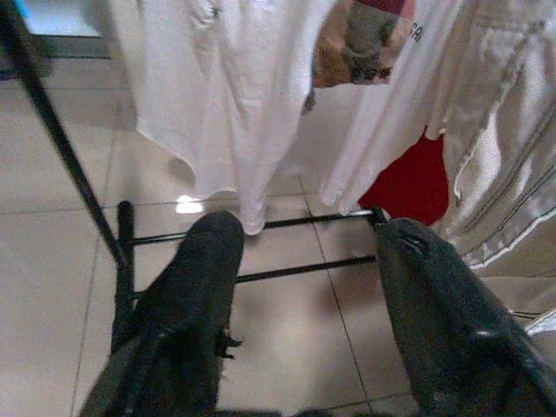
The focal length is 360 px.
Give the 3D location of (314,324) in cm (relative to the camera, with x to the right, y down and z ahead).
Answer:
(7.3, 25.5, 77.5)

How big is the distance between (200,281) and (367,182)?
23.16 inches

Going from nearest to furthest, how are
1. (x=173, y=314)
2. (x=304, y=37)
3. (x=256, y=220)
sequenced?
(x=173, y=314)
(x=304, y=37)
(x=256, y=220)

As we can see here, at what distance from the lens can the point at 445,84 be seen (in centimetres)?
42.5

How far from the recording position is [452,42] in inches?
15.79

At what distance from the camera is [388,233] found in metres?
0.090

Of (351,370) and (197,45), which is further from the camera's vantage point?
(351,370)

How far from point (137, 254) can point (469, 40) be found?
2.389ft

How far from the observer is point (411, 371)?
6.8 cm

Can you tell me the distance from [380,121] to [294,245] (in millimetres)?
433

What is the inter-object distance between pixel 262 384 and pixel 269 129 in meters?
0.503

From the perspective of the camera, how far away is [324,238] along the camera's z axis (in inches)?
35.39

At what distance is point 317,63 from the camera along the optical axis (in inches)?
14.91

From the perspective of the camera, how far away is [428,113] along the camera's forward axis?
0.510 meters

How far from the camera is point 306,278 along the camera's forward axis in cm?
82.9

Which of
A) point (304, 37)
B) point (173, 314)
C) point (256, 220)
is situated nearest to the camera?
point (173, 314)

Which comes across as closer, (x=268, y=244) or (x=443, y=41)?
(x=443, y=41)

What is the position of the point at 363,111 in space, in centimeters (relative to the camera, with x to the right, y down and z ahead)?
(12.0, -14.0, 51.3)

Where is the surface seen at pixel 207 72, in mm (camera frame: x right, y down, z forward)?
(-103, -189, 493)

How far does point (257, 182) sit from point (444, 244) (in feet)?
1.572

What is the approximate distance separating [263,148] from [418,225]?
412mm

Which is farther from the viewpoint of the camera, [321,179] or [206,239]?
[321,179]

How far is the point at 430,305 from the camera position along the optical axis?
6.7 centimetres
